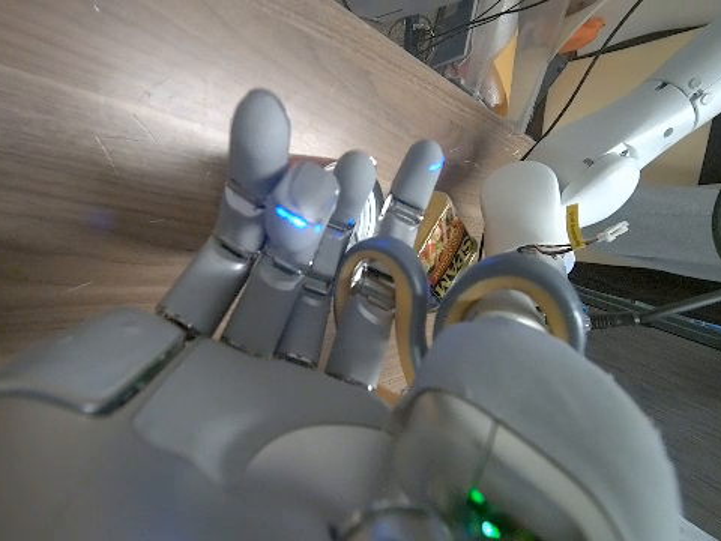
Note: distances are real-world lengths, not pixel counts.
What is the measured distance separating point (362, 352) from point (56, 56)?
21.5 centimetres

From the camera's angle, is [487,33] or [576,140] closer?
[576,140]

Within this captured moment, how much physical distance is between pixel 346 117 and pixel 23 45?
0.217 meters

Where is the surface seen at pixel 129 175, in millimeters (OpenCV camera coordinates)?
(-147, -56, 199)

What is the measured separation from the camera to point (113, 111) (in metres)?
0.186

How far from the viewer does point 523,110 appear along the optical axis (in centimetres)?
181.9

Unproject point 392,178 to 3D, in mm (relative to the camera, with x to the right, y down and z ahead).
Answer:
(32, -90, 365)

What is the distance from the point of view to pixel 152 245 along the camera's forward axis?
217 mm

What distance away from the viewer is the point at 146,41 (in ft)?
0.621

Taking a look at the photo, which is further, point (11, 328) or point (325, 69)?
point (325, 69)

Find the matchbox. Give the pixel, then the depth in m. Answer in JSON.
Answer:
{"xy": [442, 247], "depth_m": 0.374}

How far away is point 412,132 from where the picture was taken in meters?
0.368

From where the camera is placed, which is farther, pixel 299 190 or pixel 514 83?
pixel 514 83

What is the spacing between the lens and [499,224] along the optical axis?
1.159 feet

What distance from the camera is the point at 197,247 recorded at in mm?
238

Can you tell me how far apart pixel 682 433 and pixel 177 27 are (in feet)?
7.090

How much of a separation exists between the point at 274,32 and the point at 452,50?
61.90 inches

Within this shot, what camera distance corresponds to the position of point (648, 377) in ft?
5.601
